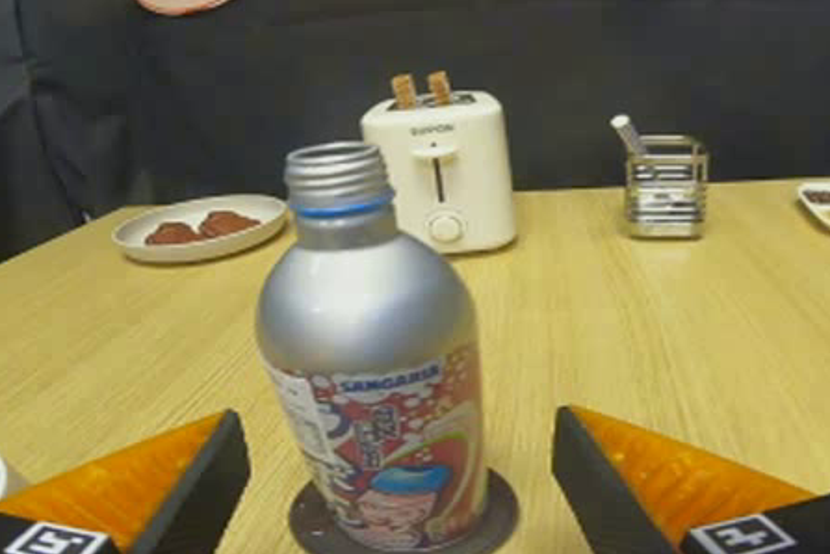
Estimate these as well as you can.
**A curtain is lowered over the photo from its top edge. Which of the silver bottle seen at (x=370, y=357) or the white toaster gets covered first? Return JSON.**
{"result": "the white toaster"}

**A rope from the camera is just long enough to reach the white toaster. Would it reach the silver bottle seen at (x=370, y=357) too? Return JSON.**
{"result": "yes"}

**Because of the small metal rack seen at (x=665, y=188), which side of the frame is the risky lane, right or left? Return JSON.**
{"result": "right"}

